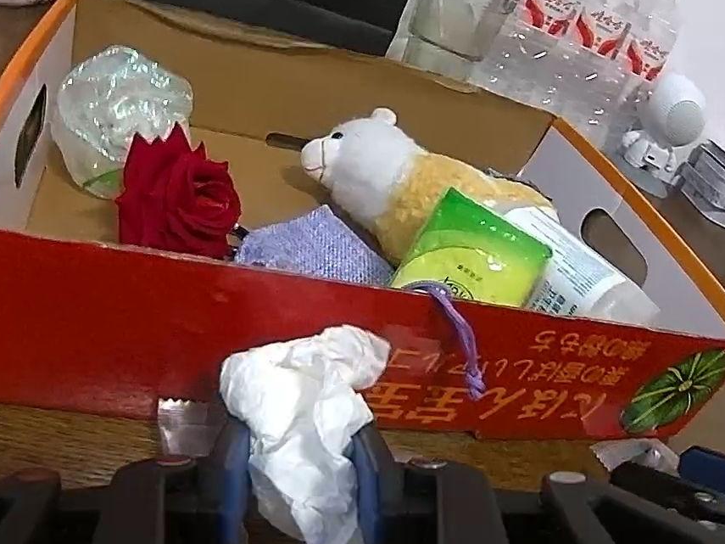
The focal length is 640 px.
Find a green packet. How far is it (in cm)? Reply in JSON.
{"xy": [468, 248], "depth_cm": 24.0}
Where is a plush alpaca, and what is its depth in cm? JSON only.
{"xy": [379, 175], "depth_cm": 30.4}
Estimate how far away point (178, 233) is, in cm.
23.0
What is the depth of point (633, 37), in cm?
54.6
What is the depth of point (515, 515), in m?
0.093
